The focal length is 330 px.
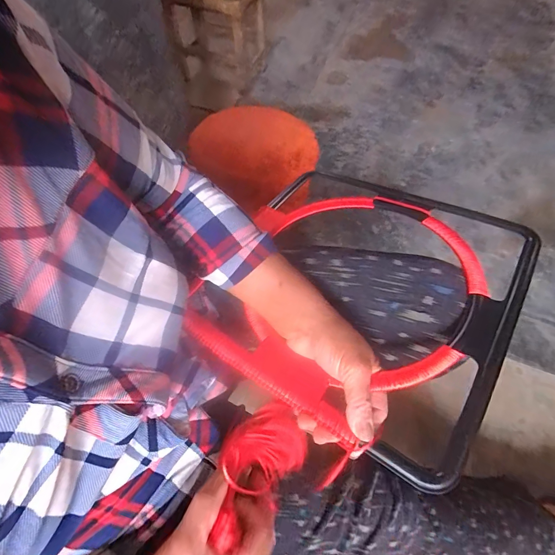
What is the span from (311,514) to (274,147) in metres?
0.685

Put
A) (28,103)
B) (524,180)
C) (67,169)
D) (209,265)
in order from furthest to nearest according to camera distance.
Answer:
1. (524,180)
2. (209,265)
3. (67,169)
4. (28,103)

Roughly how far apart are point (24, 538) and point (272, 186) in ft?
2.107

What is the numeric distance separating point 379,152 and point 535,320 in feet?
2.238

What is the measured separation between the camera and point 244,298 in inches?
14.30

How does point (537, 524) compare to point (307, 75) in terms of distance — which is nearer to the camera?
point (537, 524)

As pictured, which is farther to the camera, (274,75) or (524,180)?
(274,75)

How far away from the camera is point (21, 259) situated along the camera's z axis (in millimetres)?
186

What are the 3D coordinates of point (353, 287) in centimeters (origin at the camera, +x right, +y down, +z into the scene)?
(8.5, 1.0, 36.5)

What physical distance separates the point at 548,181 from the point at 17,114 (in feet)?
4.415

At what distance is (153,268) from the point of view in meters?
0.278

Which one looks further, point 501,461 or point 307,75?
point 307,75

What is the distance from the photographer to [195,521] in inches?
10.98

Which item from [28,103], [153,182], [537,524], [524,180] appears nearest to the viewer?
[28,103]

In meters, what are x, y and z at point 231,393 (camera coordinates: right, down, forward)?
(-0.064, 0.160, 0.455)

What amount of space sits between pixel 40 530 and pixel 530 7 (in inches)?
90.56

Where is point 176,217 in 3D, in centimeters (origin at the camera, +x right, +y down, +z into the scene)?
(-10.7, -6.5, 34.3)

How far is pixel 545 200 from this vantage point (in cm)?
101.9

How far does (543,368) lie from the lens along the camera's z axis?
0.752m

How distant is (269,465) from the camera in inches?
13.82

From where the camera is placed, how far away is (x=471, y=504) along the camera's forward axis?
19.68 inches

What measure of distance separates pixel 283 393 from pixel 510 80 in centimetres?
162.3

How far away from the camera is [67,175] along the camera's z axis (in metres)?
0.195
